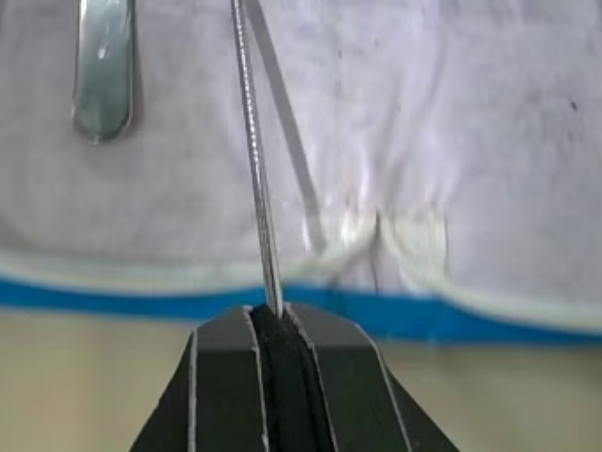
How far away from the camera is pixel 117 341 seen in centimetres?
13.1

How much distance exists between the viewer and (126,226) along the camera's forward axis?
0.441ft

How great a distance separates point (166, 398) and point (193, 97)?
9.1cm

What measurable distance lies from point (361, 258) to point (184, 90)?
0.168ft

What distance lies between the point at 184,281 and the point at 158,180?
0.073 ft

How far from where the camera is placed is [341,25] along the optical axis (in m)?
0.160

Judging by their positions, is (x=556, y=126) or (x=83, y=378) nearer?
(x=83, y=378)

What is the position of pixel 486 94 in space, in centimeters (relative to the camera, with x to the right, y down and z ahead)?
(3.9, -2.8, 16.0)

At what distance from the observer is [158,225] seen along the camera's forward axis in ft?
0.445

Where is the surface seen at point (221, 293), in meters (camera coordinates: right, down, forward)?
(-0.015, 0.013, 0.132)

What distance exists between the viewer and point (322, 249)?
0.140m

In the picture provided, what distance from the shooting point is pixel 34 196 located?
13.3 cm

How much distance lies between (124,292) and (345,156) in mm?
54

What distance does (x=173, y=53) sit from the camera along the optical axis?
15.1 cm

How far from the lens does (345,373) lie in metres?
0.072

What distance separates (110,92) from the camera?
0.476 ft

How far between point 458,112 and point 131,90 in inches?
2.76

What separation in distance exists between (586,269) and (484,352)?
1.03 inches

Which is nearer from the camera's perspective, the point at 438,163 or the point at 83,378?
the point at 83,378

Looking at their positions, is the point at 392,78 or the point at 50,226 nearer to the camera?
the point at 50,226

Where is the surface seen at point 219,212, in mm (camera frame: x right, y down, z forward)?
(-17, -3, 139)
